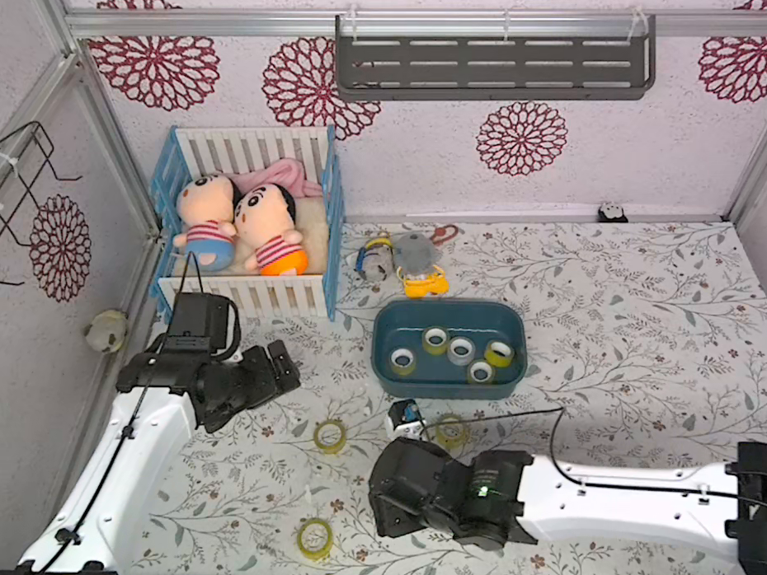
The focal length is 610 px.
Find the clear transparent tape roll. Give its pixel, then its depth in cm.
(462, 350), 103.5 cm
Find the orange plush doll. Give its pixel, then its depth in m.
(265, 215), 1.047 m
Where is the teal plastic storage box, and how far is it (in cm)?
(421, 349), 104.3 cm
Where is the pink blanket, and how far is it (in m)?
(290, 173), 1.124 m
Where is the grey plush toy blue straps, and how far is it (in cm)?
(375, 259), 111.7 cm
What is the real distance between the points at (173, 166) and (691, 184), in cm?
100.1
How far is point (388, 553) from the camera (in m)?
0.838
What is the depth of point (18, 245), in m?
0.812
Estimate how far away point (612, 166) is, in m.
1.200
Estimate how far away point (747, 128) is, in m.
1.133
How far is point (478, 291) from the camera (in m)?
1.133
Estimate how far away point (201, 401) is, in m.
0.599
